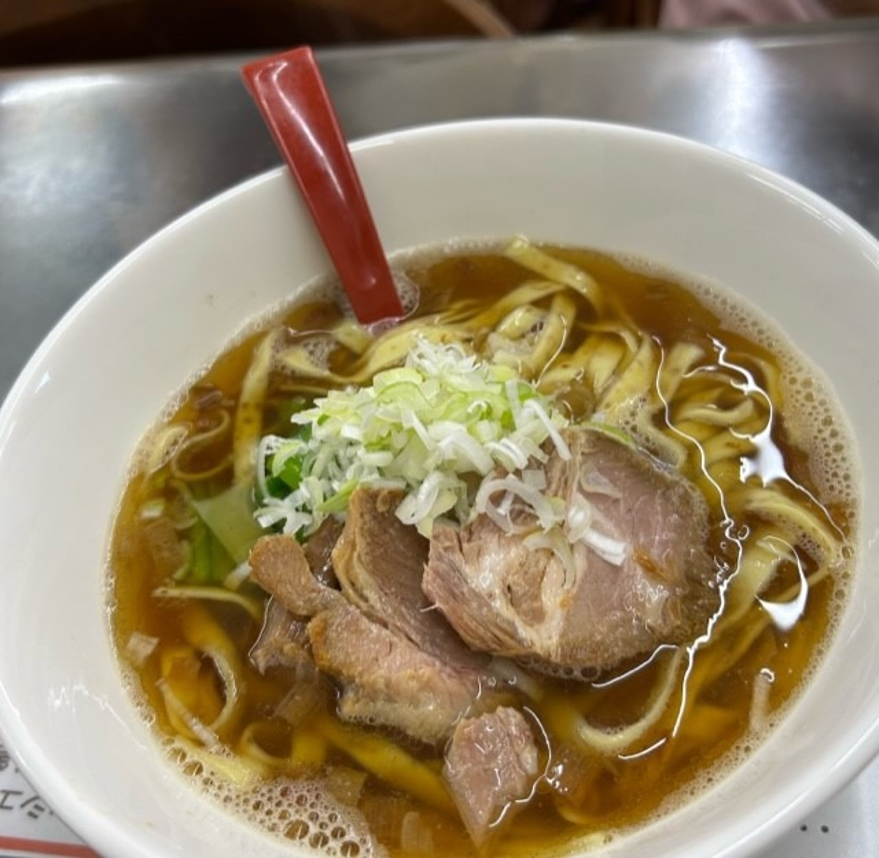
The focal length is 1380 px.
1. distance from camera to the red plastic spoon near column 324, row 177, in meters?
Roughly 0.360 meters
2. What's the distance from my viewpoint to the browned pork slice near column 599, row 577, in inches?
Roughly 12.3 inches
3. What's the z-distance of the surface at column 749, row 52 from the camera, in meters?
Roughly 0.458 meters
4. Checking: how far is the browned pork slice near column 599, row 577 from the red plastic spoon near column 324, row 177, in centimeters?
Roughly 12.8 centimeters
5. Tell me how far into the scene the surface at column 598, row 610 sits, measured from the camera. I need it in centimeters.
Roughly 30.9 centimeters
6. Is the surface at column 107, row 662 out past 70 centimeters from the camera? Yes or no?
No
